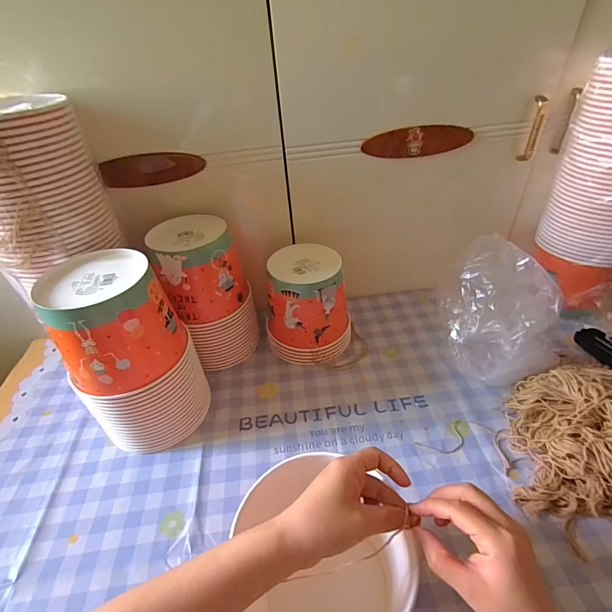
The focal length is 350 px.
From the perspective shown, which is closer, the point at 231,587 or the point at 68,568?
the point at 231,587

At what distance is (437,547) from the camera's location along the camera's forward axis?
0.272m

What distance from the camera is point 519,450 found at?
0.494 m

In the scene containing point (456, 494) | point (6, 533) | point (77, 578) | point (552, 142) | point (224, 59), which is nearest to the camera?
point (456, 494)

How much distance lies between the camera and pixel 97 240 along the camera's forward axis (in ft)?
1.689

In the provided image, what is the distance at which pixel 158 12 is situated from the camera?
30.95 inches

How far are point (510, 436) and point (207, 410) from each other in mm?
468

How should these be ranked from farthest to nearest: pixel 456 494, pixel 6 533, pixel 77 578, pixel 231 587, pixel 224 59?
pixel 224 59
pixel 6 533
pixel 77 578
pixel 456 494
pixel 231 587

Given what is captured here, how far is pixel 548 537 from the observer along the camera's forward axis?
416 mm

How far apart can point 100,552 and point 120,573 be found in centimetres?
4.1

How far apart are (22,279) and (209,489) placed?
1.315 feet

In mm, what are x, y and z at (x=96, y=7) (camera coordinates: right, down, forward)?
(-418, -595, 699)

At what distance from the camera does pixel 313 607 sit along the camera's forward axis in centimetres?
37.8

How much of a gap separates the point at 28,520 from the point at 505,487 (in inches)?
24.99

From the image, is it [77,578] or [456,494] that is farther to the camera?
[77,578]

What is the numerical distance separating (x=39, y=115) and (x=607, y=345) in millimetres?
934

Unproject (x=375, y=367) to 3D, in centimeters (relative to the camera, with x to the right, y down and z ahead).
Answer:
(12.8, 11.2, 64.2)

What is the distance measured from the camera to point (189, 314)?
58.0 cm

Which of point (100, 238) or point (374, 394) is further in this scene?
point (374, 394)

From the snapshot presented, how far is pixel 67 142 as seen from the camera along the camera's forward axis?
453 millimetres

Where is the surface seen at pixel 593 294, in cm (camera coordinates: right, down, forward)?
(53.3, -2.1, 65.0)

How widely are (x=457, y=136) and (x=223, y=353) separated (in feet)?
1.848

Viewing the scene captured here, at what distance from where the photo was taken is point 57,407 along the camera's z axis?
0.621m
